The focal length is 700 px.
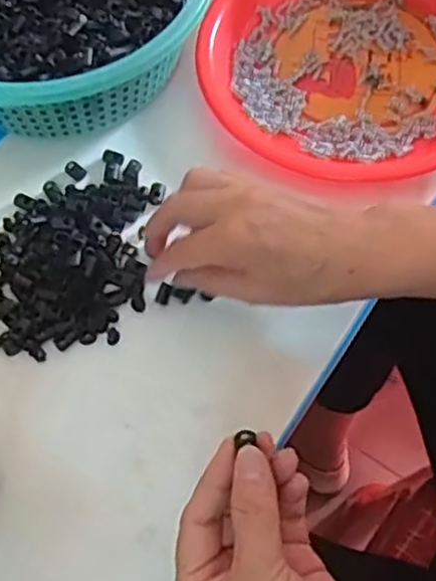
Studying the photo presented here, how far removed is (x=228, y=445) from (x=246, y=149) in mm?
229

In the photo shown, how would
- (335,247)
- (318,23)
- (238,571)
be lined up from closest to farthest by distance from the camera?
(238,571)
(335,247)
(318,23)

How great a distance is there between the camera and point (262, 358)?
44.1 cm

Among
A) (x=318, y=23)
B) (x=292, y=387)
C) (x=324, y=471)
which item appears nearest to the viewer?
(x=292, y=387)

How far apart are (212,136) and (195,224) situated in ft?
0.373

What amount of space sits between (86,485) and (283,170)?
0.240 metres

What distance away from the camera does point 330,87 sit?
527mm

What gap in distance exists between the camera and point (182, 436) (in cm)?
42.9

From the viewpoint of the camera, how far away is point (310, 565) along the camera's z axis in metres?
0.361

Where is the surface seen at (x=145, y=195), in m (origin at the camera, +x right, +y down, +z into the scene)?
(-0.052, -0.068, 0.494)

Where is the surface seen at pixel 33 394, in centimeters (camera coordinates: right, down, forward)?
(-11.5, 6.5, 43.6)

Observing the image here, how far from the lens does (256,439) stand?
34.1 centimetres

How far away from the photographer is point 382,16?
54.8 cm

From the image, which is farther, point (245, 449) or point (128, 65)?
point (128, 65)

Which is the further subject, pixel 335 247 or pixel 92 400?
pixel 92 400

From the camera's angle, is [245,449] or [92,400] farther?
[92,400]

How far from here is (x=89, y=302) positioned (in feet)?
1.474

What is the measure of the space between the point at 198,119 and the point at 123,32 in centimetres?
8.2

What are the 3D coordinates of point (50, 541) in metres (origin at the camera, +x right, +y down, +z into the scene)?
(-0.096, 0.142, 0.406)

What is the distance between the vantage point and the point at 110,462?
422 millimetres

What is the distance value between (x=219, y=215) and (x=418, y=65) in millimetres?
234

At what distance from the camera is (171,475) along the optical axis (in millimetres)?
416

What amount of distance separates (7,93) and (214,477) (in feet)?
0.883
